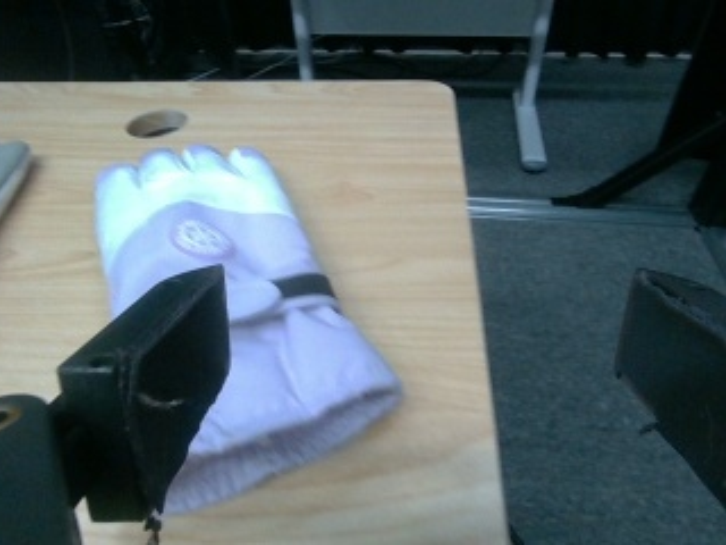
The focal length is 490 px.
[request] What distance separates the spot at pixel x=98, y=366 from the camera? Answer in a sentence.
[reply] It's about 2.5 inches away.
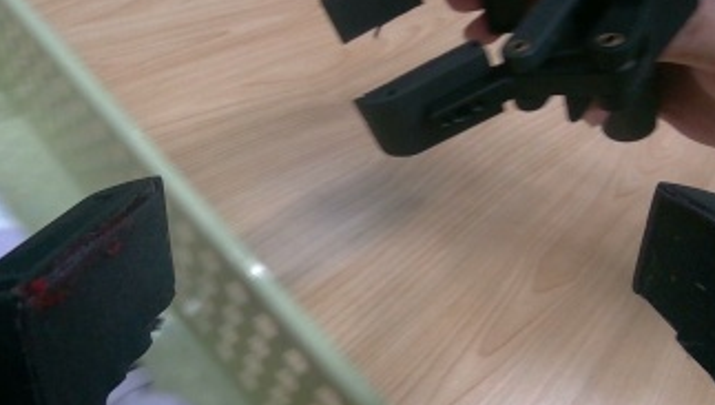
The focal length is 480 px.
[request] What distance separates the spot at pixel x=273, y=133 from the camera? Answer in a sentence.
[reply] It's about 12.0 inches away.
